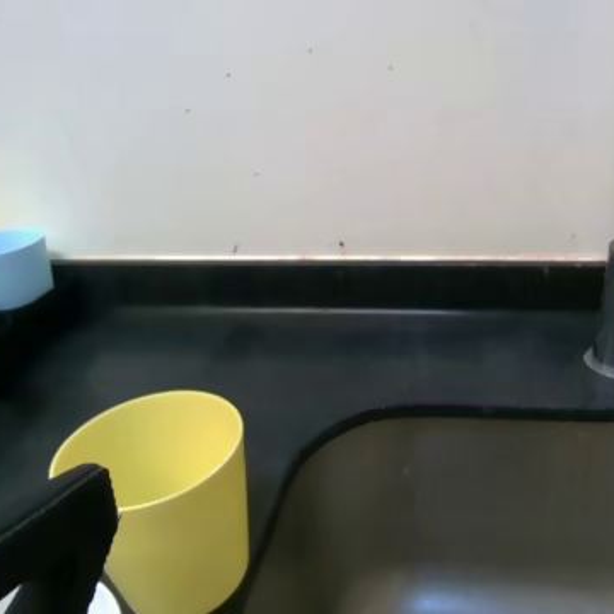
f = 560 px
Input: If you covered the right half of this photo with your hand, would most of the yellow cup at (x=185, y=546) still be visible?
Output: yes
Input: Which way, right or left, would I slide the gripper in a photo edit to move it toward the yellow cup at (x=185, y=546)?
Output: left
